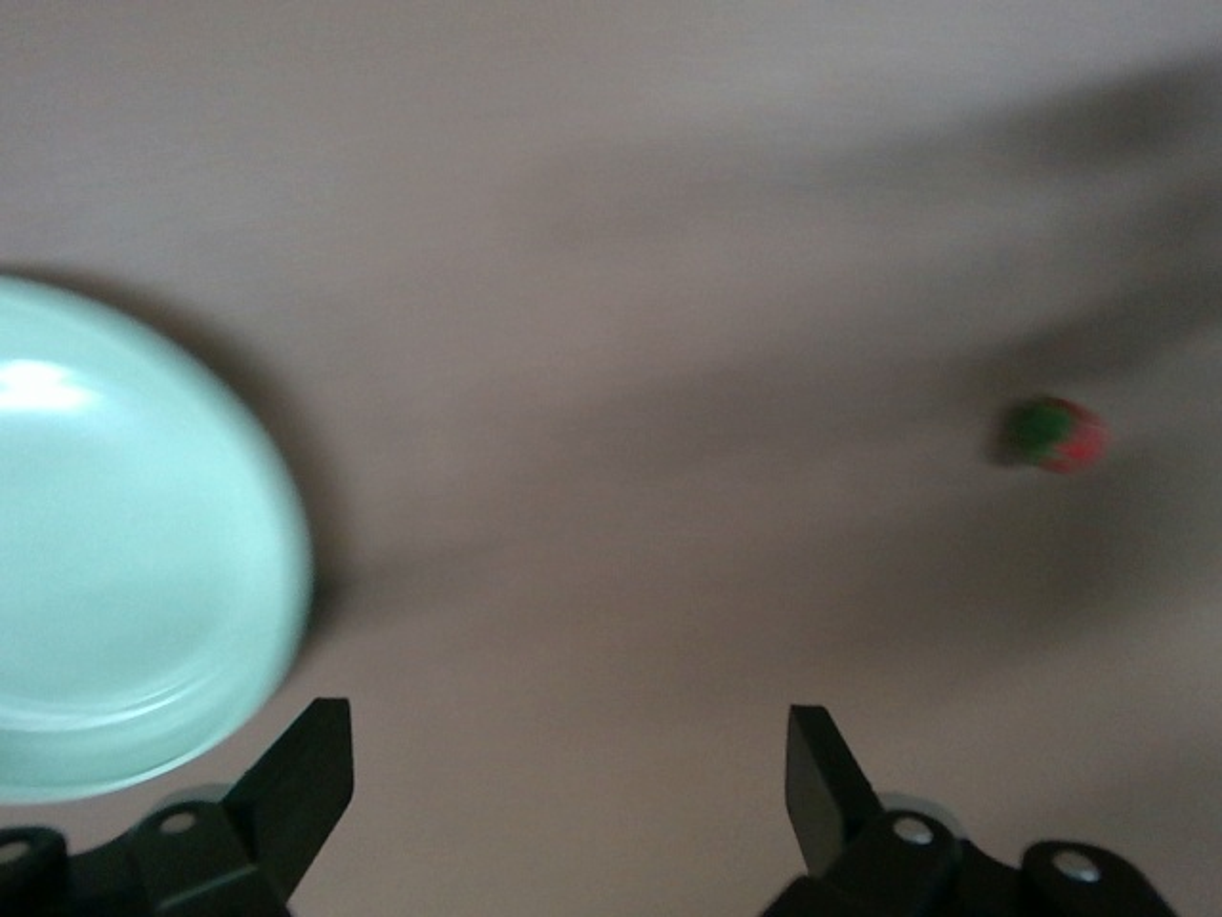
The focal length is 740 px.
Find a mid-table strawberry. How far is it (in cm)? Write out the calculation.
Position in the image: (1056, 434)
Edges: (1044, 468), (1055, 398)
Span in the image = sqrt((1055 - 1044)**2 + (468 - 398)**2) = 71 px
Physical span ~ 3.1 cm
Depth = focal length * physical span / span in the image = 740 * 3.1 / 71 = 32.3 cm
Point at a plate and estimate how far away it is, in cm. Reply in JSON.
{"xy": [115, 574], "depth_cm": 28.3}
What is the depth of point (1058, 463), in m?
0.325
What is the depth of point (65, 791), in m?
0.287
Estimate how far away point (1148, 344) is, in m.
0.330
